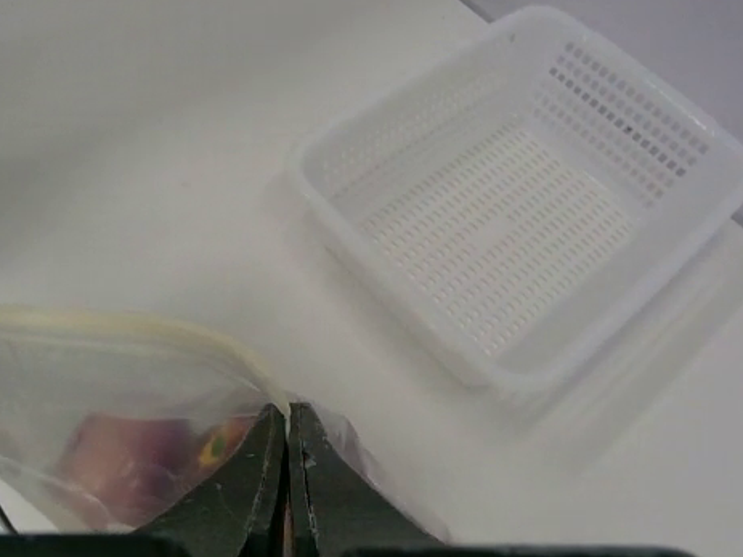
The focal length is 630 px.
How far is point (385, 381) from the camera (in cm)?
51.9
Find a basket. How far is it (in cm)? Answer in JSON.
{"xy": [530, 187], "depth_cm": 62.1}
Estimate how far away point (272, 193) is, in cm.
59.3
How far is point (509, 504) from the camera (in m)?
0.483
